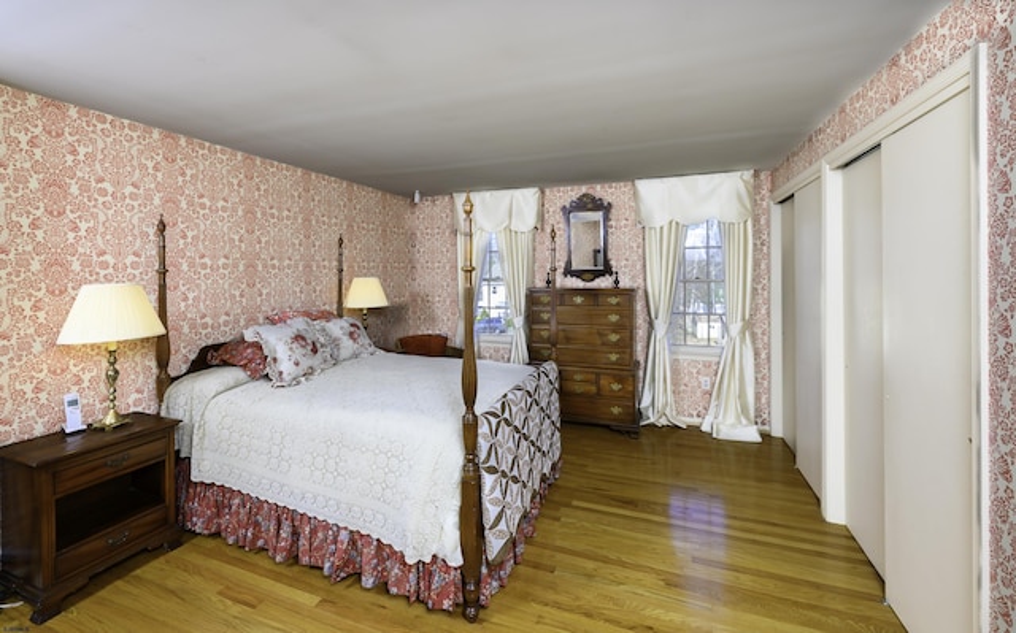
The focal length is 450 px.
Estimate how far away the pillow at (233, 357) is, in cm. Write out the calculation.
Edges: (209, 352), (267, 372)
True size ≈ 40.2 cm
Size in pixels = √((267 - 209)² + (372 - 352)²) = 61 px
Depth = focal length · true size / size in pixels = 450 · 40.2 / 61 = 296.6 cm
